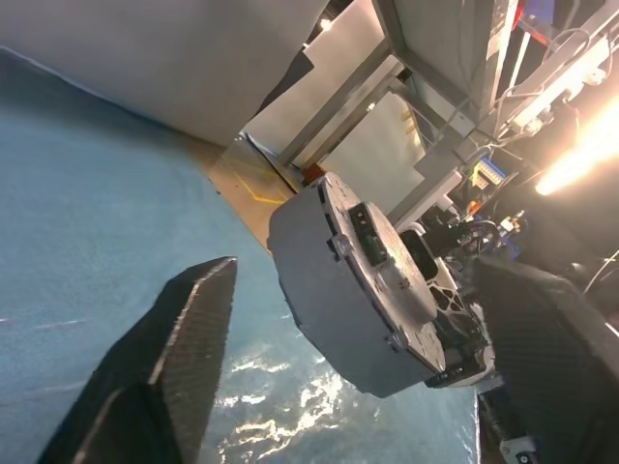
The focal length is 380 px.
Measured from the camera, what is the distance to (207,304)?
82 mm

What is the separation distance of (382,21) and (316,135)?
1.074ft

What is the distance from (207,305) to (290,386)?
0.855 ft

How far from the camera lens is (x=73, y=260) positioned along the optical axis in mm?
252

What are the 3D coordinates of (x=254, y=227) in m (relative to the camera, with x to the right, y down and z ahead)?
(-0.078, -0.009, 0.534)

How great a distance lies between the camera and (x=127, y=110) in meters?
0.524

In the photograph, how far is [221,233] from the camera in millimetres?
445

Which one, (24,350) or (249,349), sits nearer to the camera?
(24,350)

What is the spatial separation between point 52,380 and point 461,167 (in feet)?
3.039

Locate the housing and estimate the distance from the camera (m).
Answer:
(359,289), 0.113 m

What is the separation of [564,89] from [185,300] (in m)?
1.128

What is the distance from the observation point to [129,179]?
1.279 feet

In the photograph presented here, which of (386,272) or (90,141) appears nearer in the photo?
(386,272)

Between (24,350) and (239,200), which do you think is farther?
(239,200)

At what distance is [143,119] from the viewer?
1.781 ft

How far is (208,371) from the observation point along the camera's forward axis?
0.080 metres

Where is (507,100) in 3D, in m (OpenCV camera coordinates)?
(0.470, -0.321, 0.903)

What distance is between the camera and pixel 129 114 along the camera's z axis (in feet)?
1.709
